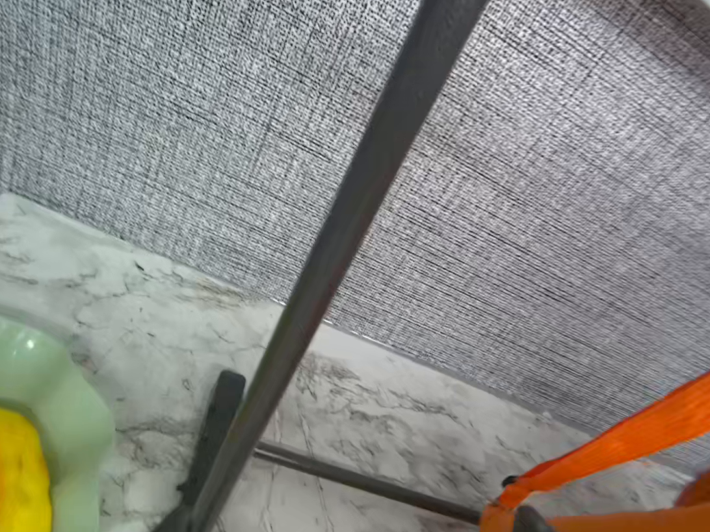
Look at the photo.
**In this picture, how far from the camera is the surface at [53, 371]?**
Relative to the camera, the surface at [53, 371] sits at a depth of 297 millimeters.

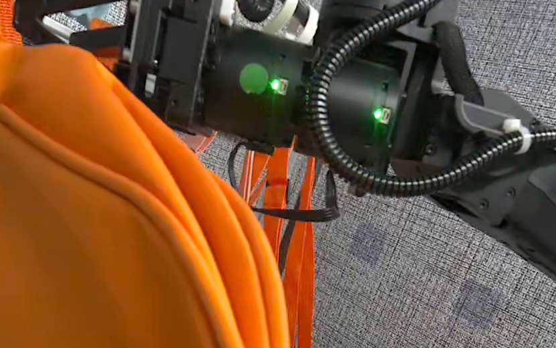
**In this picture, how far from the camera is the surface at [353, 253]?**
Relative to the camera, the surface at [353, 253] sits at a depth of 911 millimeters.

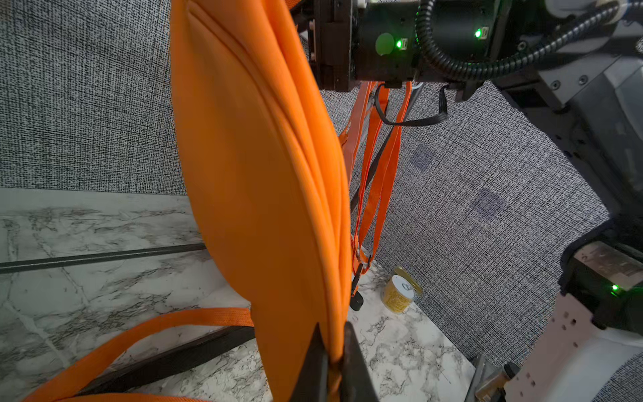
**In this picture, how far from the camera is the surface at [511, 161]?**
Relative to the camera, the surface at [511, 161] sits at a depth of 591 millimeters.

